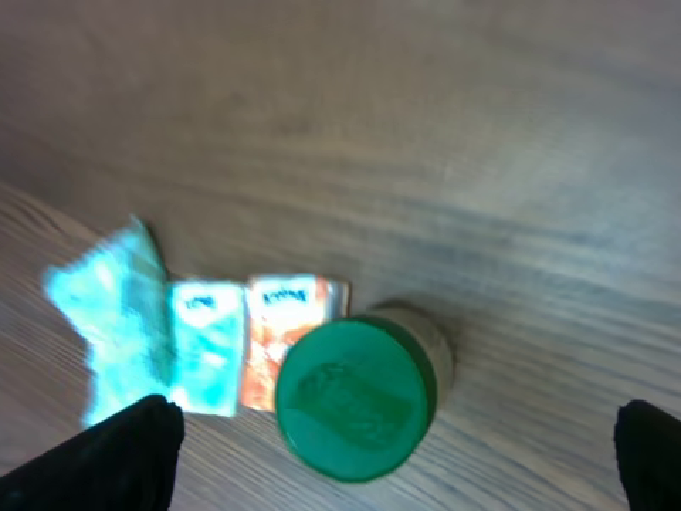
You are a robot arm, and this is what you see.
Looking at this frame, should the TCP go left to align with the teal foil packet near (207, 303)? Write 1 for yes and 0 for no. 1
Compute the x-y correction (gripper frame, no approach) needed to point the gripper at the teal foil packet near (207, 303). Left: 0.116 meters, down: 0.065 meters.
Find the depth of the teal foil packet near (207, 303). 0.264 meters.
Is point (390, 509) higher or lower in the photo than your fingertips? Lower.
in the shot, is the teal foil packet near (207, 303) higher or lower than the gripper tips Higher.
